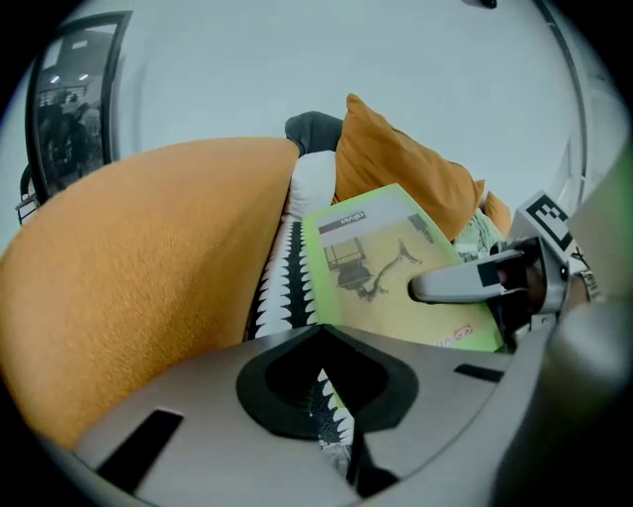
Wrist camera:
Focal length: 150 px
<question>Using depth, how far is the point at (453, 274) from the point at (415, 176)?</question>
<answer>approx. 318 mm</answer>
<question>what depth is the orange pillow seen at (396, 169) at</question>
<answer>approx. 311 mm</answer>
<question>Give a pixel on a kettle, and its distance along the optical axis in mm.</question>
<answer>not in this picture</answer>
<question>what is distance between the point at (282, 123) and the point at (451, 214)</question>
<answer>approx. 617 mm</answer>
